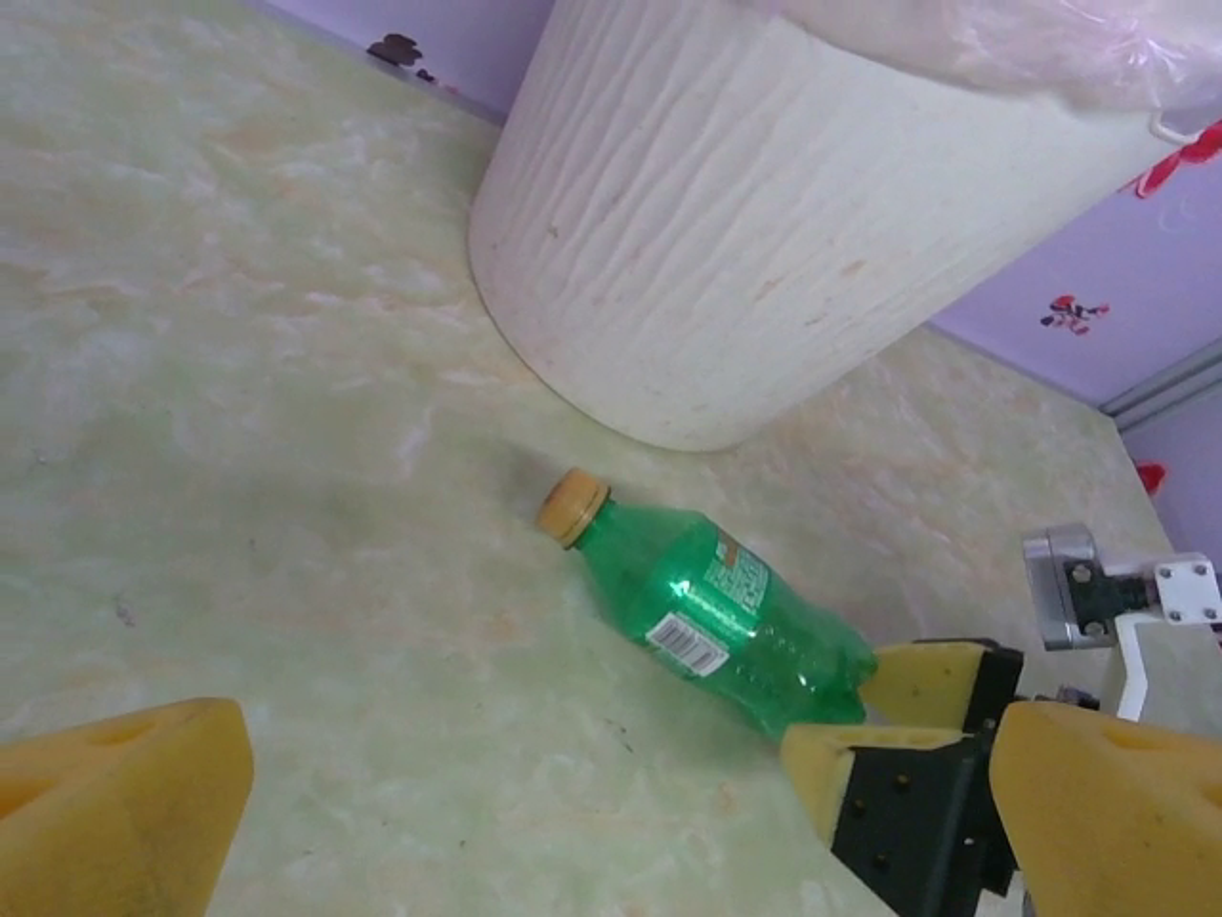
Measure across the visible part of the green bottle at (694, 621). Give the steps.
True span ≈ 5.6 cm
Endpoints: (664, 662), (747, 552)
Span in the image = √((747 − 664)² + (662 − 552)²) = 138 px
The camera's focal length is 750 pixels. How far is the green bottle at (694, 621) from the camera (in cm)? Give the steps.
Distance from the camera = focal length × true span ÷ span in the image = 750 × 5.6 ÷ 138 = 30.4 cm
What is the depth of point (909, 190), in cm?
24.0
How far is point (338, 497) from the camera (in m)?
0.297
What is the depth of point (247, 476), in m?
0.282
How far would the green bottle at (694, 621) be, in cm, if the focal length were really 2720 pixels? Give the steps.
Distance from the camera = focal length × true span ÷ span in the image = 2720 × 5.6 ÷ 138 = 110.4 cm
